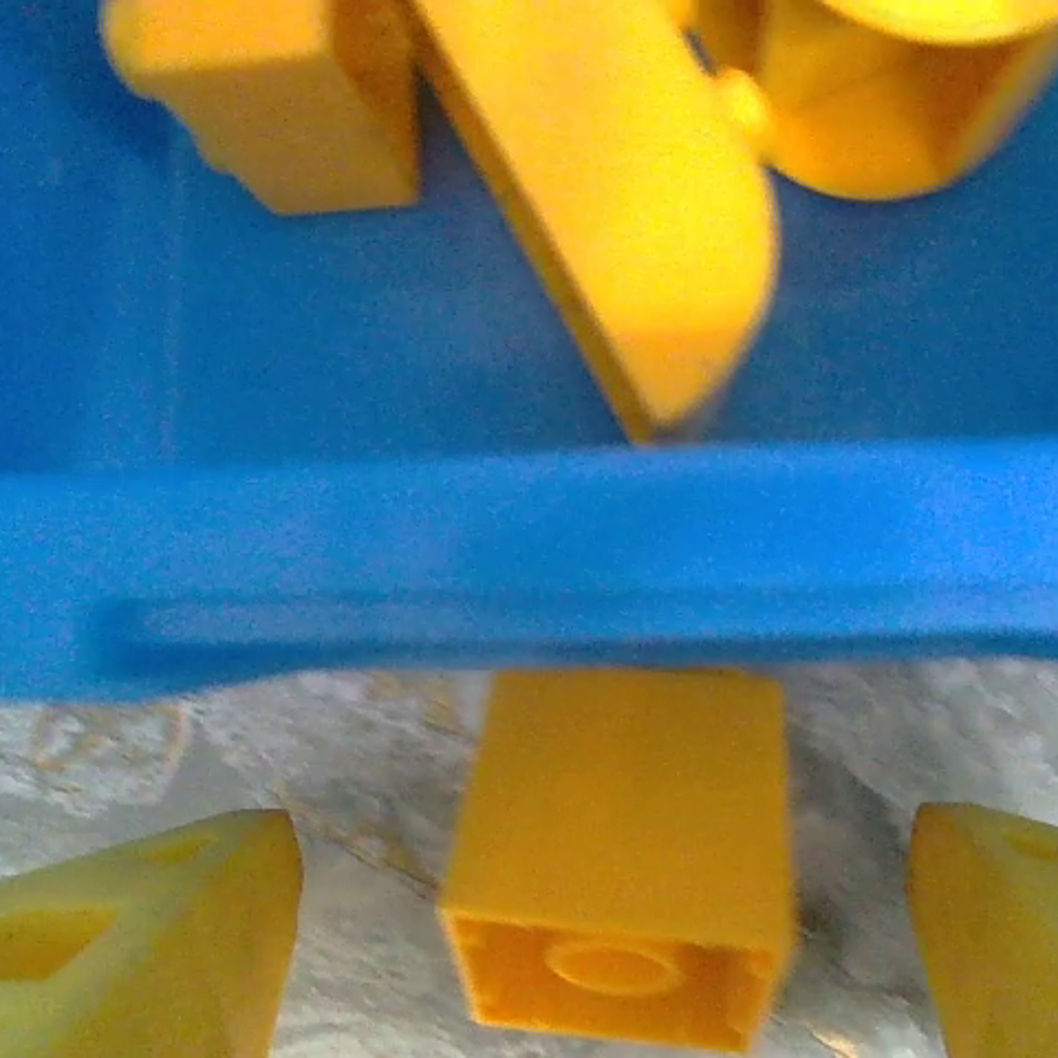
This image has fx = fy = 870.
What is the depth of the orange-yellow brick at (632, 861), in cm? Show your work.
Actual span: about 3.2 cm
Opposite edges: (450, 861), (792, 861)
Apparent span = 792 - 450 = 342 px
Distance from the camera = focal length * actual span / apparent span = 870 * 3.2 / 342 = 8.1 cm
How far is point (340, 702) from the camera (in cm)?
11.0
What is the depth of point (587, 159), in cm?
7.4
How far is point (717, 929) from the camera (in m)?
0.075
